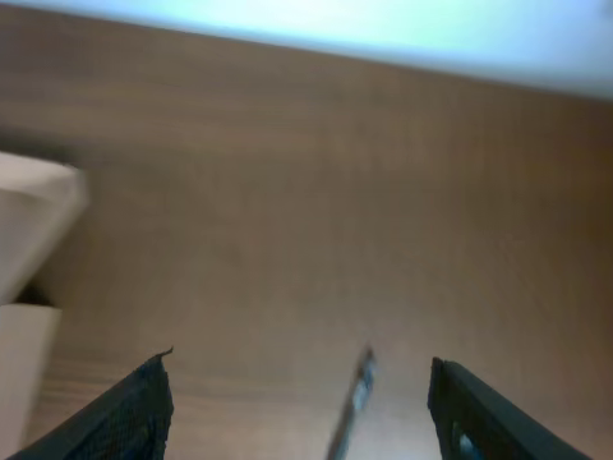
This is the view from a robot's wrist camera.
The spot at pixel 259,116 sits 48.2 centimeters from the camera.
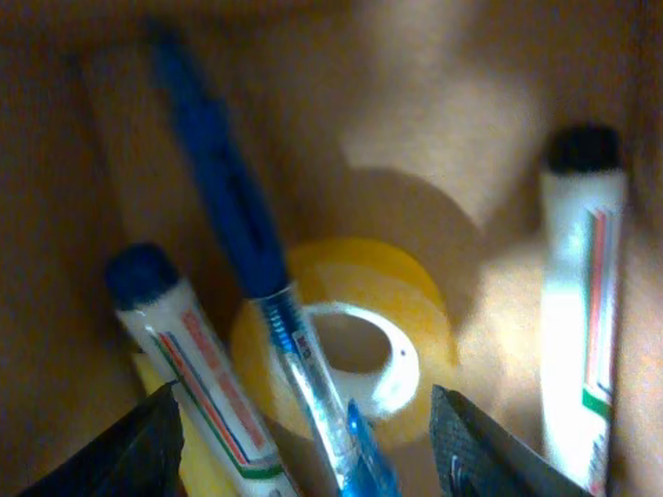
The spot at pixel 536,113 sits 10.5 centimeters from the camera.
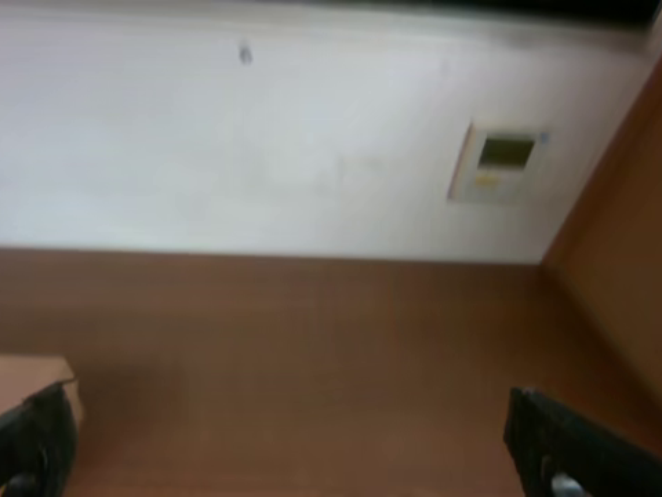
The spot at pixel 264,258 sits 78.4 centimeters from the camera.
